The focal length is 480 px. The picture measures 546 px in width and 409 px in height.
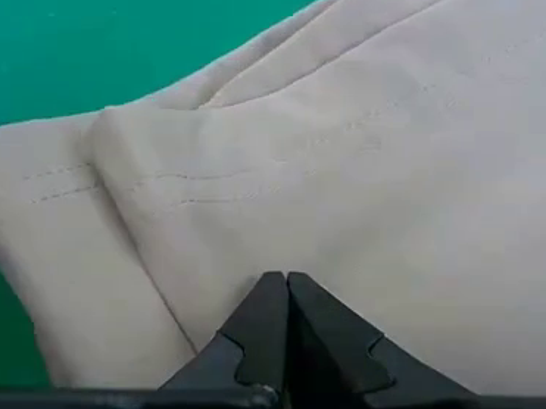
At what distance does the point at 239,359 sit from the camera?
0.066m

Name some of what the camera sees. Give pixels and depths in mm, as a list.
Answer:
- khaki-tan cloth garment (458, 180): 150 mm

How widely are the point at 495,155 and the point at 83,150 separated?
0.126 m

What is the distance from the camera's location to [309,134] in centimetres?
15.4

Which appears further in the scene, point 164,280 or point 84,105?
point 84,105

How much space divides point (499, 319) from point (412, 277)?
24 millimetres

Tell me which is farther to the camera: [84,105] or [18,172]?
[84,105]

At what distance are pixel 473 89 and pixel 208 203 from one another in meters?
0.099

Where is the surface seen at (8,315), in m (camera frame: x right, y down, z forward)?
(-0.085, 0.036, 0.144)

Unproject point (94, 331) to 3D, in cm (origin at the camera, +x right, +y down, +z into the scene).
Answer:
(-4.3, 3.1, 11.1)

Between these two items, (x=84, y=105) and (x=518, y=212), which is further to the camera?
(x=84, y=105)

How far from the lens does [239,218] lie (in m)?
0.134

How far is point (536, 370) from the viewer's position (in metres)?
0.125

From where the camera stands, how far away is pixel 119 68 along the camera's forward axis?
22.3cm

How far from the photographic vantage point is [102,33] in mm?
239

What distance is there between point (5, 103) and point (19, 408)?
0.688 feet

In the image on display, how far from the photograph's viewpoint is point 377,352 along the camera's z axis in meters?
0.070

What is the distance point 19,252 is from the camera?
11.4cm
